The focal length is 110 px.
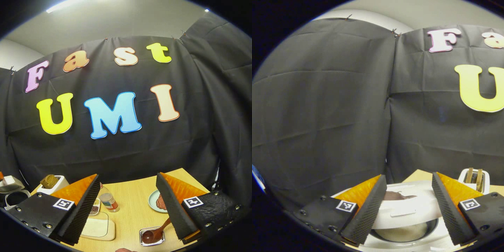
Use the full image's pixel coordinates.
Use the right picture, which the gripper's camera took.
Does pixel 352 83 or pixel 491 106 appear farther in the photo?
pixel 352 83

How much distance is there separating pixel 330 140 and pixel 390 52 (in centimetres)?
75.9

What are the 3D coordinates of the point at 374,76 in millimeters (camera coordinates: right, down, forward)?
(-37, -345, 628)

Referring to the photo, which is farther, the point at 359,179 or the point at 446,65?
the point at 359,179

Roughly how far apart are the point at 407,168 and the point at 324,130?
24.09 inches

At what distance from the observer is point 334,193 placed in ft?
1.818

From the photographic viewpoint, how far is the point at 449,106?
0.485 m

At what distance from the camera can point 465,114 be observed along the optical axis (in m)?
0.423

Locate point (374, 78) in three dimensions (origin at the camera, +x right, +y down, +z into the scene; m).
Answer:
(-0.038, -0.328, 0.630)

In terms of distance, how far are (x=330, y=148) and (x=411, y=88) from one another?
61.6 cm

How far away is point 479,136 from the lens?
37.3 cm

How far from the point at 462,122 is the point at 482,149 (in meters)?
0.199

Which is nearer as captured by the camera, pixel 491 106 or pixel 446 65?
pixel 491 106

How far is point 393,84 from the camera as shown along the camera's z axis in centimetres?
72.9

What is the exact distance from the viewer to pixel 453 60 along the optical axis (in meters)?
0.423

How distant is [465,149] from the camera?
431mm

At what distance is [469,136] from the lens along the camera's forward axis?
0.412 metres
